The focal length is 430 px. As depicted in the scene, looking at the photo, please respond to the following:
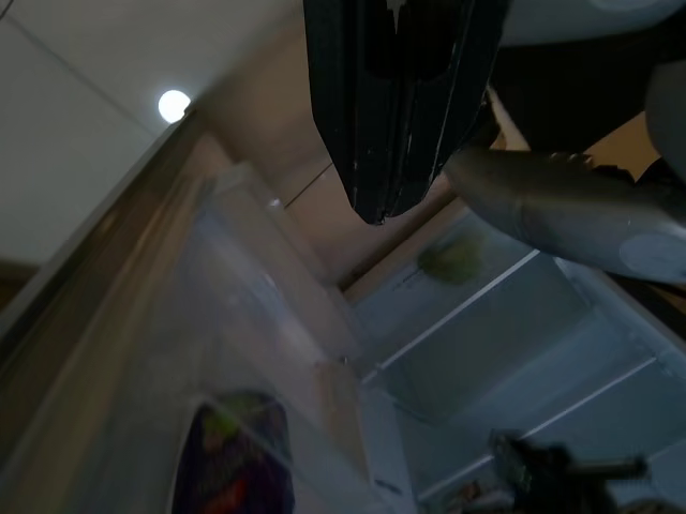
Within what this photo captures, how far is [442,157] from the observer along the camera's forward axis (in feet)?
0.261

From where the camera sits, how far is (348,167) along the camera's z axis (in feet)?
0.280

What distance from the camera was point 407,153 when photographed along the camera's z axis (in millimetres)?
80

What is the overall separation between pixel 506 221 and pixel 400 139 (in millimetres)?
411

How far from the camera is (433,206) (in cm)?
79.1

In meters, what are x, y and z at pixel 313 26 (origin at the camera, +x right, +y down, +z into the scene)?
(-0.004, -0.036, 0.064)

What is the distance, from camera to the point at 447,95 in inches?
2.75

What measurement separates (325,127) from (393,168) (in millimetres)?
16

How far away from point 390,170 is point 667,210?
33.6 centimetres

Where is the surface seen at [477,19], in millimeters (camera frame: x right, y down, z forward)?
(21, -37, 63)

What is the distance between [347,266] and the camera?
34.62 inches

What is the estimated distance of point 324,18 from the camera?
6.3 cm

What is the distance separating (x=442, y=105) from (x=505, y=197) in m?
0.409

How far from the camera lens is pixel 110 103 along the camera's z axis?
28.95 inches

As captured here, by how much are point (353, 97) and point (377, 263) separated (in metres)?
0.772

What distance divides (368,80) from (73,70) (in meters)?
0.832

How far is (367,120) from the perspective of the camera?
75 millimetres

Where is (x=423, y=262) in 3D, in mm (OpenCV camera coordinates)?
(152, -2, 787)
